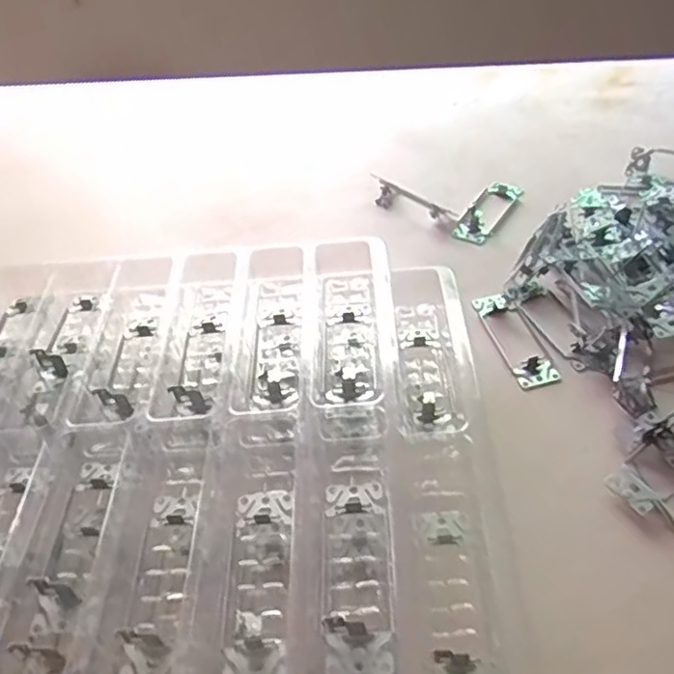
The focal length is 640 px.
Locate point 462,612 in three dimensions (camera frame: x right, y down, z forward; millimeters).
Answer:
(69, 153, 355)

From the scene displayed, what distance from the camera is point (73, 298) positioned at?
0.509 meters

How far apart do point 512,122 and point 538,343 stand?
1.221ft

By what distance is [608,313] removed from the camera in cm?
49.6

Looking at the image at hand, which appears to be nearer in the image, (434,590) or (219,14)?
(434,590)

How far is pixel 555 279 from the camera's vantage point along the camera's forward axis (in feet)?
1.849

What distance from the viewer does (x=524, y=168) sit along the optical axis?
69.7 centimetres

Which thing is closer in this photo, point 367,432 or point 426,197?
point 367,432

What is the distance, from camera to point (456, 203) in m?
0.668

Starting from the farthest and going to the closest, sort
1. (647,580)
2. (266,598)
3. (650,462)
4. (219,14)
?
(219,14) → (650,462) → (647,580) → (266,598)

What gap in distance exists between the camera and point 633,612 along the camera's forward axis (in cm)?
37.4

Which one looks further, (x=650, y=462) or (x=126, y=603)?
(x=650, y=462)

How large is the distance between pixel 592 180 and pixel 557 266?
171 mm

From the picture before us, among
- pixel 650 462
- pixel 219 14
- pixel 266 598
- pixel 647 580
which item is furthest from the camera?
pixel 219 14

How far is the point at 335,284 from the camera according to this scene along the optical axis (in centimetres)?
51.0

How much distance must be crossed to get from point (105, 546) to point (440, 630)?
7.69 inches

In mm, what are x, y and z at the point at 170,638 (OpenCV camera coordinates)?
(-86, 156, 332)

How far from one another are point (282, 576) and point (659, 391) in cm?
31.5

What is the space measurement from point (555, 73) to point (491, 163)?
258 millimetres

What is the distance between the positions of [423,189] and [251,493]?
42.0 cm

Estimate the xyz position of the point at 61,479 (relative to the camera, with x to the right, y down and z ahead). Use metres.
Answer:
(-0.172, 0.089, 0.401)

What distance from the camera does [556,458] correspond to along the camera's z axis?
1.444 ft

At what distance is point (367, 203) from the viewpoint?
26.88 inches
